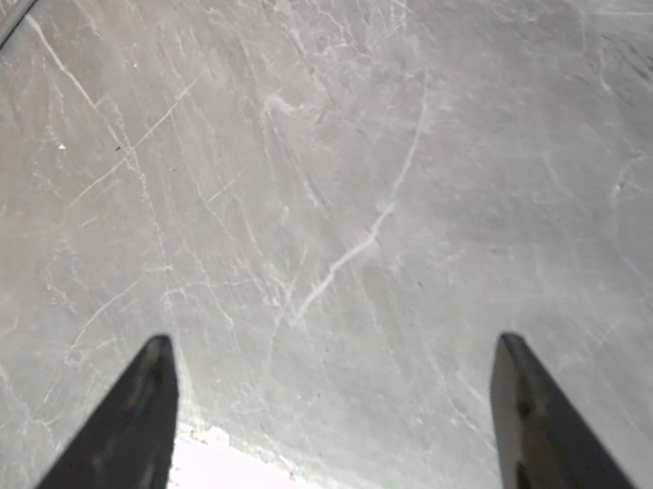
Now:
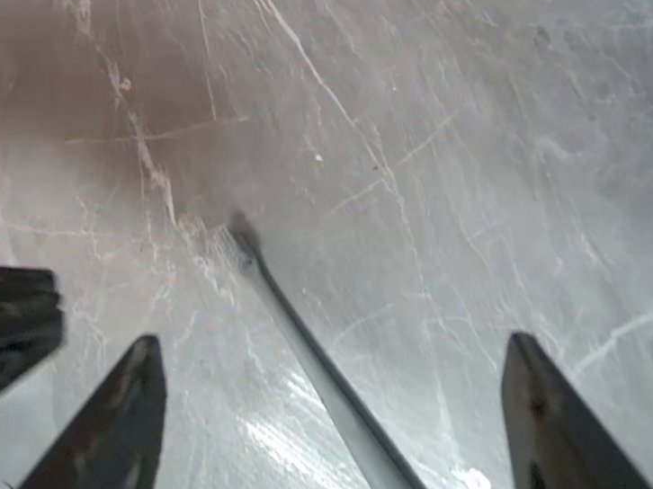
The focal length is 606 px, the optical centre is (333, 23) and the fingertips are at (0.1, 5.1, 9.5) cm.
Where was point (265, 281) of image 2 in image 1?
[9, 284]
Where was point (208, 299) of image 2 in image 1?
out of view
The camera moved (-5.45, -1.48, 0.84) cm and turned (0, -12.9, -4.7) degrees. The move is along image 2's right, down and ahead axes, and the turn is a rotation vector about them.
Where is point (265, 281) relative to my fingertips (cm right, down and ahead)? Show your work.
Same point in image 1: (9, 284)
Lens distortion: small
Corrected for the turn = (9, 284) rotated by (0, 12.9, 4.7) degrees = (150, 241)
Disparity in x = 150 - 265 = -115 px
Pixels from centre = 150 - 333 = -183 px
Depth = (focal length * move right - pixels from centre * move ahead) / disparity = (606 * (-5.45) - (-183) * 0.84) / (-115) = (-3302.7 - (-153.72)) / (-115) = -3148.98 / (-115) = 27.4 cm
Right of the camera: about -3.1 cm
Down from the camera: about 10.9 cm
From the fingertips = (right, down, depth) - fingertips = (-3.1, 10.9, 27.4) - (0.1, 5.1, 9.5) = (-3.2, 5.8, 17.9) cm
Is that point where the fingertips would close? no
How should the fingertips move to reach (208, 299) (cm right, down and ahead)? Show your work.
Same point in image 1: out of view, so can't triangulate
Depth: about 28.6 cm
Right of the camera: about -5.9 cm
Down from the camera: about 12.2 cm
From the fingertips = (right, down, depth) - fingertips = (-5.9, 12.2, 28.6) - (0.1, 5.1, 9.5) = (-6.0, 7.1, 19.1) cm
Is that point where the fingertips would close? no
